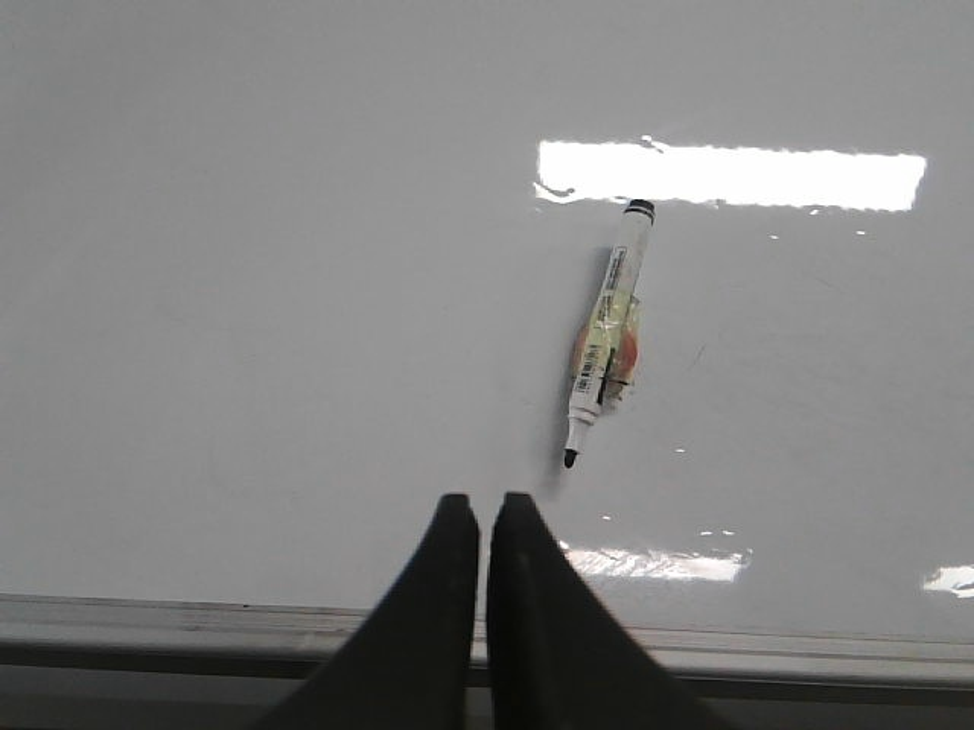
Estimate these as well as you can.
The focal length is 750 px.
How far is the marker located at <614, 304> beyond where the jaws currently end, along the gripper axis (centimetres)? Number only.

23.7

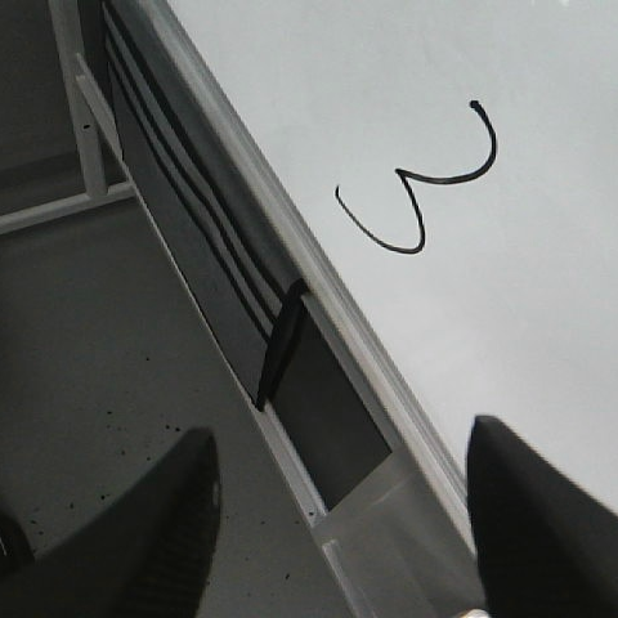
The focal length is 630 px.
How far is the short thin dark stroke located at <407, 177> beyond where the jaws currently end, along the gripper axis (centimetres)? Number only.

22.4

